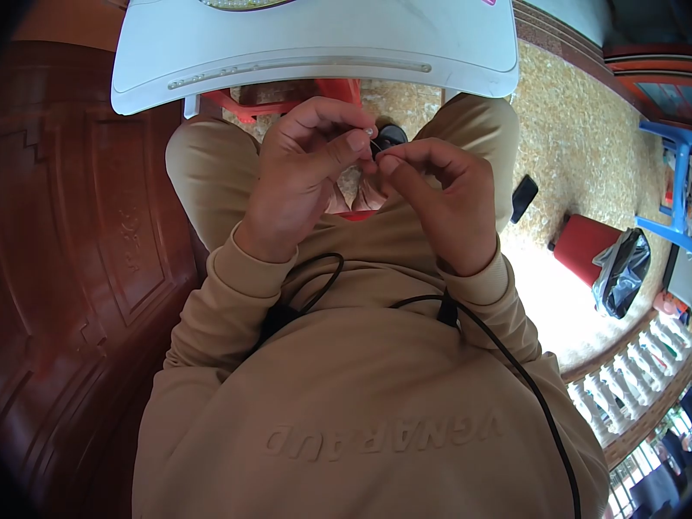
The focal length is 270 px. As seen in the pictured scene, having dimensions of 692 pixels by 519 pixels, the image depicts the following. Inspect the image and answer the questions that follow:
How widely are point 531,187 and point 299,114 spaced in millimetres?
923

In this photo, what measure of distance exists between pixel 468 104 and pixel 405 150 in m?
0.250

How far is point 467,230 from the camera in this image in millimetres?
178

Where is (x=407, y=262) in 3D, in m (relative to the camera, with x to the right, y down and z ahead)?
(0.081, 0.005, 0.346)

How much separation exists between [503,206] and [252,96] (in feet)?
2.419

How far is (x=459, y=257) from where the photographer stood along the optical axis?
0.189 meters

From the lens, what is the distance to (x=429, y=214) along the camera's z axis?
0.180 metres

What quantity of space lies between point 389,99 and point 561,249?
2.742ft

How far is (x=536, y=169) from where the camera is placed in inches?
29.04

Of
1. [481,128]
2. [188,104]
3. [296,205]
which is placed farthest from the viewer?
[188,104]

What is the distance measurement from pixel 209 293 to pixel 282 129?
0.159 metres

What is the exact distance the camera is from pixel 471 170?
172 millimetres

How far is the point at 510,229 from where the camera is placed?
0.830 m

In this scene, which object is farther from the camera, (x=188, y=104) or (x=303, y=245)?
(x=188, y=104)

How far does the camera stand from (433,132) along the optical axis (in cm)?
36.9

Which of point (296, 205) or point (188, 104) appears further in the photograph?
point (188, 104)

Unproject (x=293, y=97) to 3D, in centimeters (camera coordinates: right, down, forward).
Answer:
(-16.1, -48.0, 67.4)

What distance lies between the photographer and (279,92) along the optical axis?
0.657 m

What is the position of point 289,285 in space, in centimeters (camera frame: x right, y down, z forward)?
(-7.8, 3.6, 35.7)

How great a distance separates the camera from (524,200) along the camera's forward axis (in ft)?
2.546

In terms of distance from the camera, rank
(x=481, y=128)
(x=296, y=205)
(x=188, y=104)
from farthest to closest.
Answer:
(x=188, y=104)
(x=481, y=128)
(x=296, y=205)

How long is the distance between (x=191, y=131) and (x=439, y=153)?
36.2 cm
